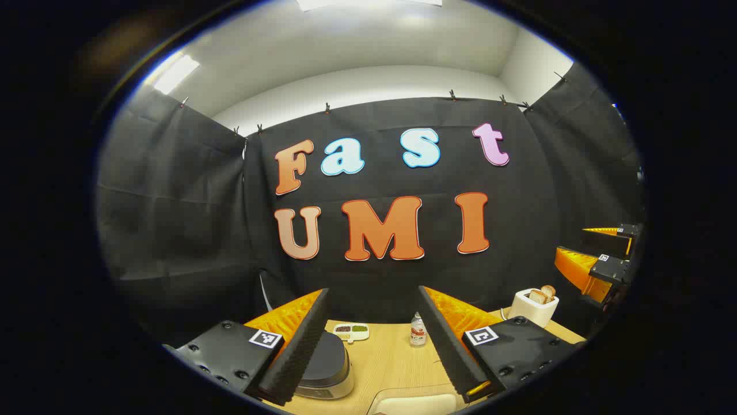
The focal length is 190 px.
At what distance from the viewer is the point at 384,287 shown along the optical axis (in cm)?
81.6

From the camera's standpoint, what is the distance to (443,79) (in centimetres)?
148.6

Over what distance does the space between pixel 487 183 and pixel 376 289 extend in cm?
79.3

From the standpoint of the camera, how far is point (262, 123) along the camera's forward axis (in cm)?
118.7

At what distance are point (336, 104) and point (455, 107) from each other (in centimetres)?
80.9

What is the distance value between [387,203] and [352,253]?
32.5cm

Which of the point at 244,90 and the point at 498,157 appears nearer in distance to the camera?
the point at 498,157

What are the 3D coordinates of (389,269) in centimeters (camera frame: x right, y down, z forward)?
(9.7, 31.8, 81.8)

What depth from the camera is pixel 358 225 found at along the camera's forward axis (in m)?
0.867

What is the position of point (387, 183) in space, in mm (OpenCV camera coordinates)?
(90, -141, 864)

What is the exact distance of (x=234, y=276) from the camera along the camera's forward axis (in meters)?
0.803

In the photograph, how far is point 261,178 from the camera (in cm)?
108.9

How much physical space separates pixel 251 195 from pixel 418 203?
41.66 inches

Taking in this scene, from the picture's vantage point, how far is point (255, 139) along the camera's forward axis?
1.162m

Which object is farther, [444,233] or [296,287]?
[296,287]

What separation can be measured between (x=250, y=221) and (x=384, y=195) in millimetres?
898

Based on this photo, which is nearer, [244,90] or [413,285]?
[413,285]

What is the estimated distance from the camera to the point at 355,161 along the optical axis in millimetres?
928

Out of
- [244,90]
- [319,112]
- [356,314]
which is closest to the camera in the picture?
[356,314]

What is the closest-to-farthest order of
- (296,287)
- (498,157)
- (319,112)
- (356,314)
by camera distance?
(498,157) → (356,314) → (296,287) → (319,112)

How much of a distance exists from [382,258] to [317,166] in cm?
65.3

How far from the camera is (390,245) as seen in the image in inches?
32.59

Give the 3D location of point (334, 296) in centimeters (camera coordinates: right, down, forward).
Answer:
(-18.7, 53.2, 88.0)
